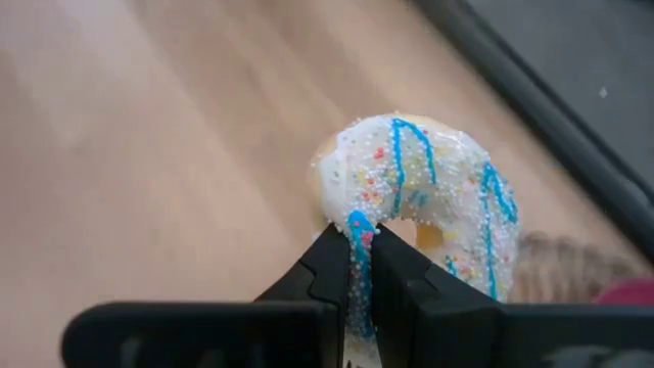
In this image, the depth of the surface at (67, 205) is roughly 21.8 centimetres.
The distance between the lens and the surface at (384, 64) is 30.9 centimetres.
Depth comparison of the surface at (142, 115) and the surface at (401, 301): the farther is the surface at (142, 115).
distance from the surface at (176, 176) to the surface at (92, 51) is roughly 12.6 centimetres
